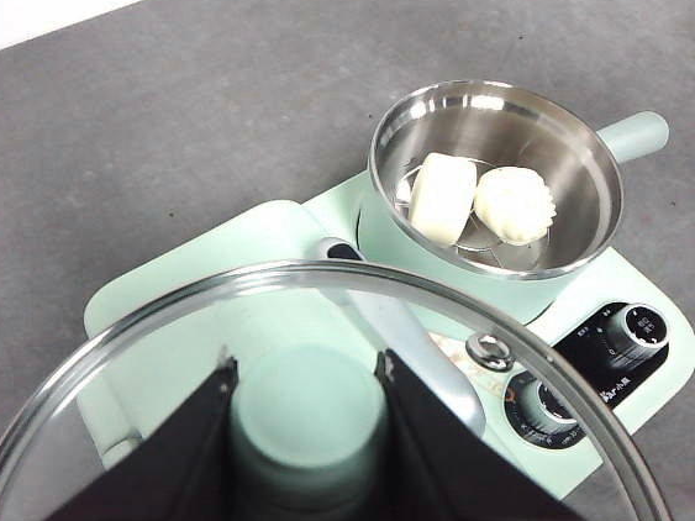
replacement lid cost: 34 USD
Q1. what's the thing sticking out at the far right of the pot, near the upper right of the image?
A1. the pot's handle

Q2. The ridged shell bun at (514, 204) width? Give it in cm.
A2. About 5.6 cm

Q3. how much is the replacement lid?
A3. 34 USD

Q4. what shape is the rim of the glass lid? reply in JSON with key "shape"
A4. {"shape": "round"}

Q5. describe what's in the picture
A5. A gripper holds a glass lid by its pale green knob over a mint-green electric cooker, with two pale buns on a rack in the open steel pot and a grey surface underneath.

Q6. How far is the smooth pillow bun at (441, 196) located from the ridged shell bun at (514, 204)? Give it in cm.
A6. About 4.7 cm

